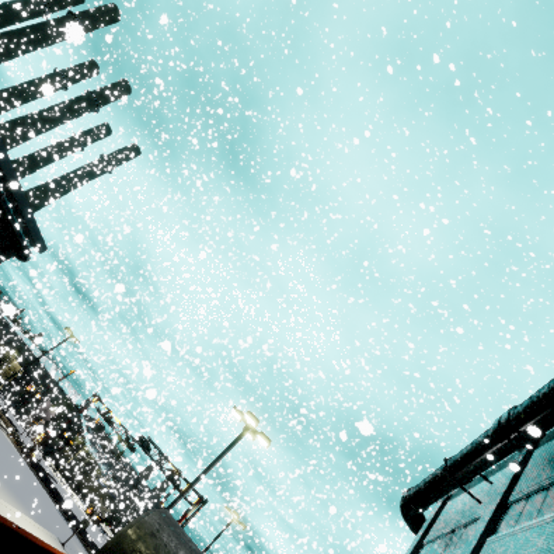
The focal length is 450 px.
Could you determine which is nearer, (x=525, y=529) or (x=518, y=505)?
(x=525, y=529)

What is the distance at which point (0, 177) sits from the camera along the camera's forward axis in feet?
99.1

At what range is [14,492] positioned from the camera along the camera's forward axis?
74.7 ft

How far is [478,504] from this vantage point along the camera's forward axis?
61.7ft

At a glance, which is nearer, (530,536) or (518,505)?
(530,536)

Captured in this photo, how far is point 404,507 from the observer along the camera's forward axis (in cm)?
2316

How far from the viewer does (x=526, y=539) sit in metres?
12.8

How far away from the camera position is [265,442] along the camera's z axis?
2137 centimetres

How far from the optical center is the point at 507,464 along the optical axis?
18.9 meters

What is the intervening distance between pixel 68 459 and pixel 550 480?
265 feet

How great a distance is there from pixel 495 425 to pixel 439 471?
5077mm

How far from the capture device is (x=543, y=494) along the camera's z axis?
47.1 ft

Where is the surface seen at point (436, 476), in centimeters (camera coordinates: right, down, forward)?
(667, 852, 2004)

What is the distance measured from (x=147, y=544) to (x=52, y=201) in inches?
396

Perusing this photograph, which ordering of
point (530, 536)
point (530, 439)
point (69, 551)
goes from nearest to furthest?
1. point (530, 536)
2. point (530, 439)
3. point (69, 551)

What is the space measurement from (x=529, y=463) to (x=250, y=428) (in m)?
11.4

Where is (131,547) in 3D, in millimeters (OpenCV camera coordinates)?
(-2264, 4119, 6697)

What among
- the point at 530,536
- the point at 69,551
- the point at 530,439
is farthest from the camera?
the point at 69,551

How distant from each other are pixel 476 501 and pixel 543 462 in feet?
15.7

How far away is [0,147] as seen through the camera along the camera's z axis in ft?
91.6

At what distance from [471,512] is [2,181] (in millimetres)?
34043

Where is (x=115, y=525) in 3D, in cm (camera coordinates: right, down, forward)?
(-2733, 4133, 7299)
